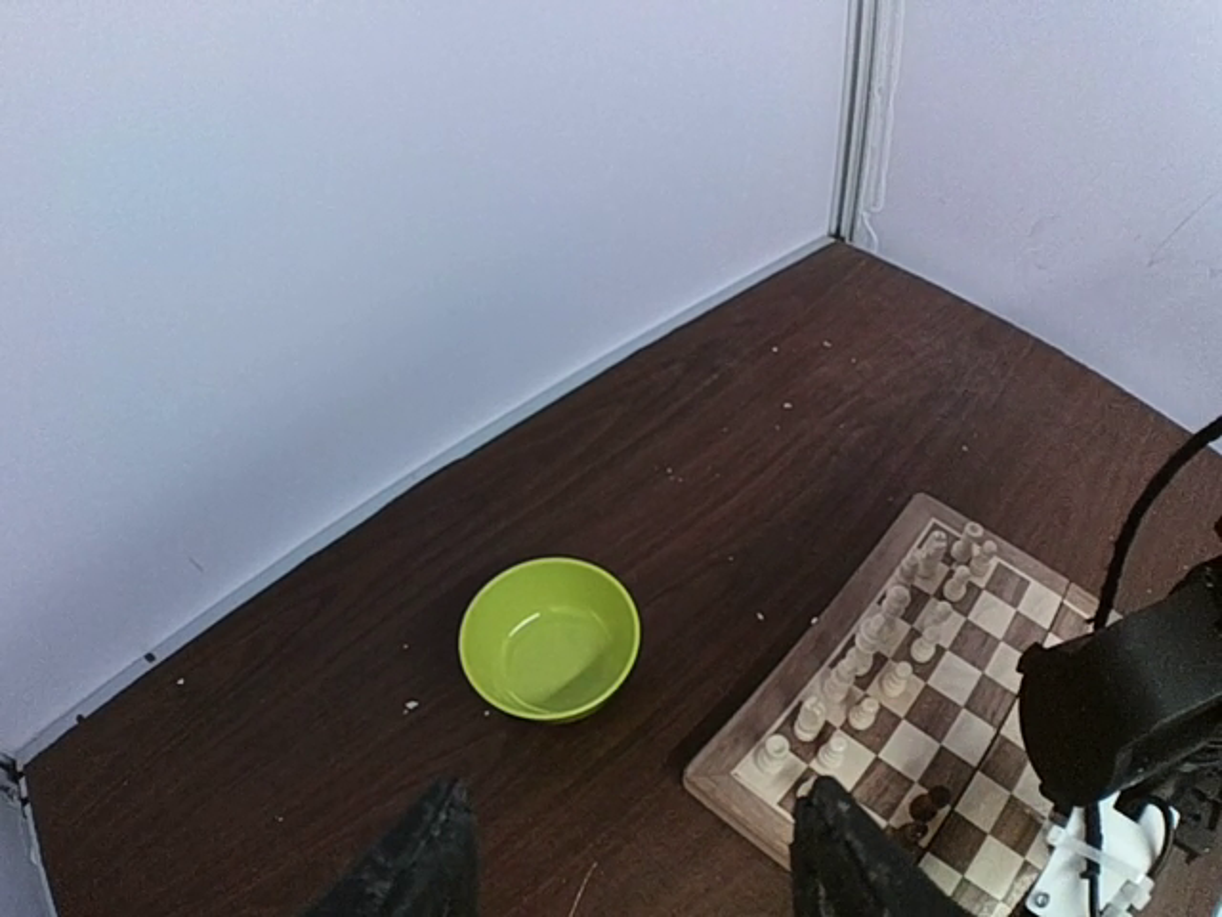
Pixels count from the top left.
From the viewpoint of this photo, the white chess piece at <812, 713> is 35.6 centimeters away.
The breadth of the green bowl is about 11.3 centimeters.
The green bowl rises 4.6 centimeters from the table.
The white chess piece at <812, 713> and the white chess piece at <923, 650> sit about 9.1 centimeters from each other.
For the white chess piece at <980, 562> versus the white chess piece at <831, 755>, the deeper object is the white chess piece at <980, 562>.
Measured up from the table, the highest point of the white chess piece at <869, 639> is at 2.7 centimeters.
